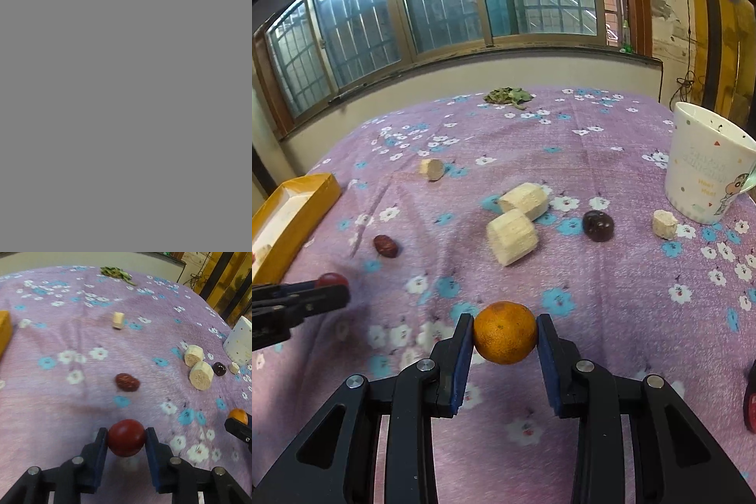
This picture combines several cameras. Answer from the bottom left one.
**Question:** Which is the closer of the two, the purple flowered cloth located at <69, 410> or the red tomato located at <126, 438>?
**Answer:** The red tomato is nearer.

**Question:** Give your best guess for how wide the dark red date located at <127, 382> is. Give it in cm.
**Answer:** The dark red date located at <127, 382>: about 2.1 cm.

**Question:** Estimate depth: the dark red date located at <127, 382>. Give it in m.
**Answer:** I'd estimate 0.168 m.

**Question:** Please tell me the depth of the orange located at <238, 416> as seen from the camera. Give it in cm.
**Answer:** Estimated at 14.4 cm.

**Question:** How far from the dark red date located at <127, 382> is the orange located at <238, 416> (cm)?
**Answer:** 14.3 cm

